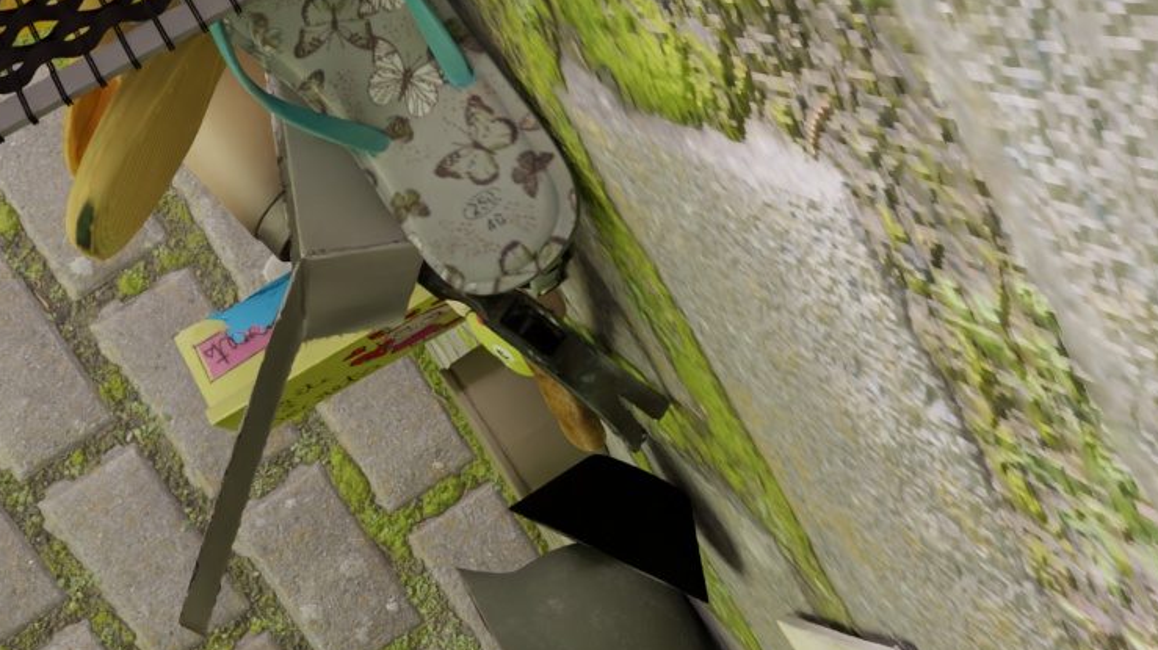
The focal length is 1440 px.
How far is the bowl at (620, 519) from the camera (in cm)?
82.8
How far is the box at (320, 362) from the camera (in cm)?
105.5
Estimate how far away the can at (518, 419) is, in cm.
109.5
